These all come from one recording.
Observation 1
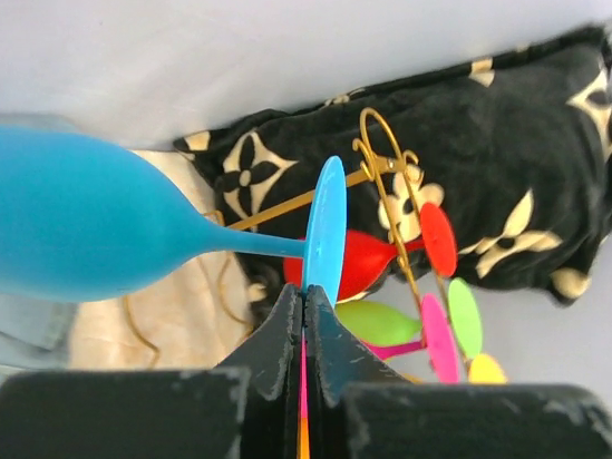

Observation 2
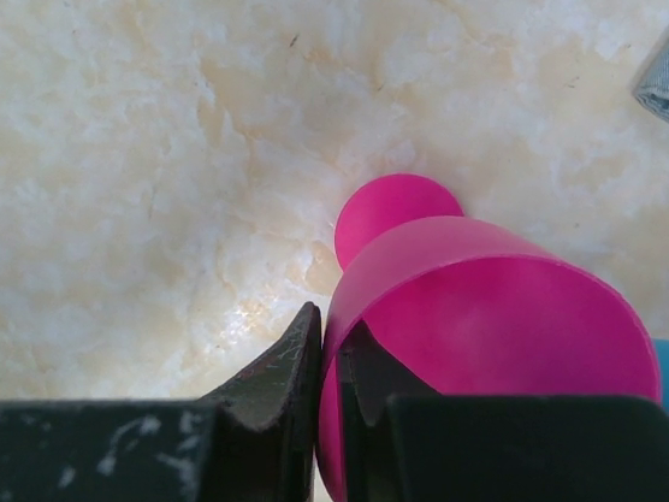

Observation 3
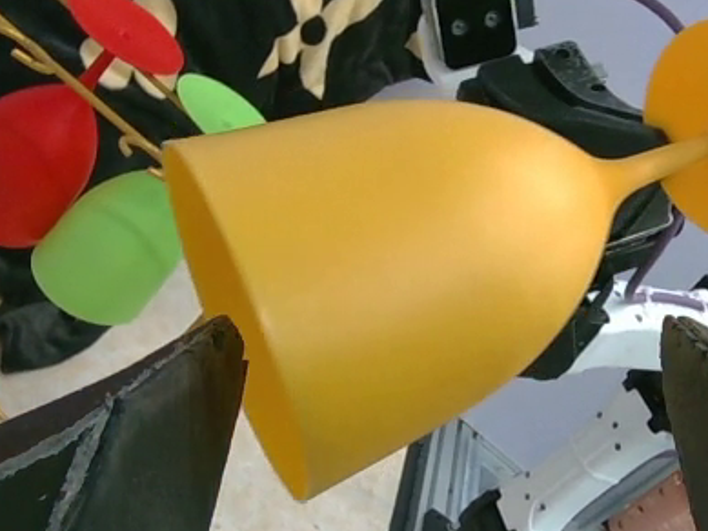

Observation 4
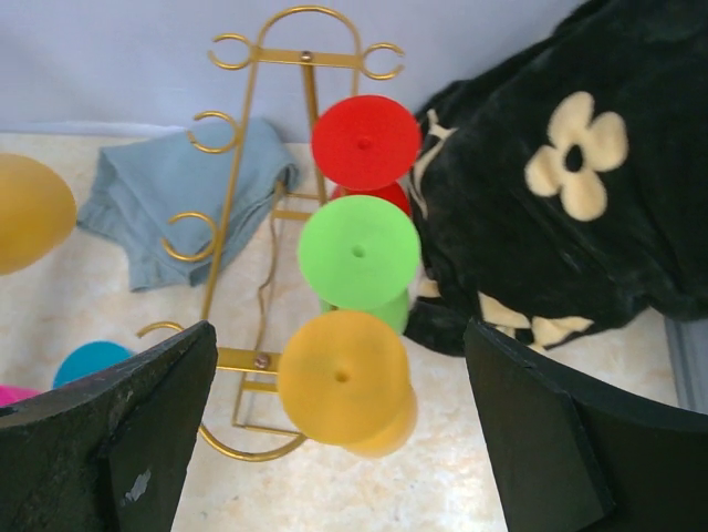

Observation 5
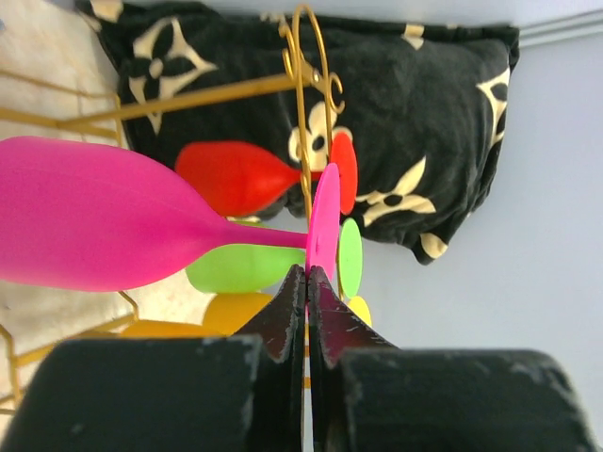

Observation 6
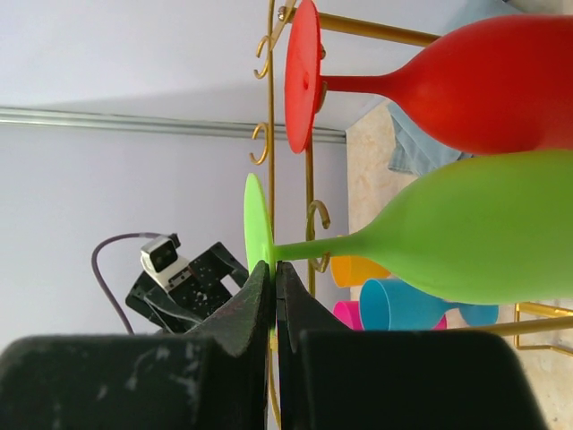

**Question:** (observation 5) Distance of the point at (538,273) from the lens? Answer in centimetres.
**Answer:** about 70.3 cm

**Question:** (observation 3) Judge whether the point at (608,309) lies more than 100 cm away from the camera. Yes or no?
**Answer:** no

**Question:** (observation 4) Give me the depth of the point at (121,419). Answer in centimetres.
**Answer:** about 8.5 cm

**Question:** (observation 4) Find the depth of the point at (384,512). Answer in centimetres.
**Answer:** about 51.7 cm

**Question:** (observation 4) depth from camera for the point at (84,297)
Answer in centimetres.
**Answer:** about 61.7 cm

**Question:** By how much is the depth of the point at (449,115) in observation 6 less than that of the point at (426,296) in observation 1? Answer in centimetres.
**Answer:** 14.7 cm

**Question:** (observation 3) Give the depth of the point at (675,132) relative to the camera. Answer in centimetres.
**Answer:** about 22.9 cm

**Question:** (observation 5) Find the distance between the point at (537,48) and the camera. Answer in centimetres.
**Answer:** about 65.6 cm

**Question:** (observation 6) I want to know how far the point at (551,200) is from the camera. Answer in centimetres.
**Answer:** about 12.1 cm

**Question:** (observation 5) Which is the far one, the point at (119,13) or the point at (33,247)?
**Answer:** the point at (119,13)

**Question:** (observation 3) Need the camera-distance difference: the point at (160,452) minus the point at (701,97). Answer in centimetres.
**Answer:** about -10.1 cm

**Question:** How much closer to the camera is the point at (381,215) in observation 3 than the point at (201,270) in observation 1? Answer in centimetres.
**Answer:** 47.6 cm

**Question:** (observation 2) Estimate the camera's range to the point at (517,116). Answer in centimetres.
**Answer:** about 26.4 cm

